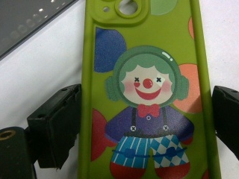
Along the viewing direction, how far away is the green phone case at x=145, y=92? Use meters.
I'd estimate 0.085 m.

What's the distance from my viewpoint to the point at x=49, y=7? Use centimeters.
It's about 10.7 cm away.

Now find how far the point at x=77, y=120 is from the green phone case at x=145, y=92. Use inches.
Somewhere around 1.5 in.

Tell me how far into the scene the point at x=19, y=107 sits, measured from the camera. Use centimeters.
Estimated at 10.4 cm.

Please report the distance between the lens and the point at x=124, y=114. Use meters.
Roughly 0.084 m.

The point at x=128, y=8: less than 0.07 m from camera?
No

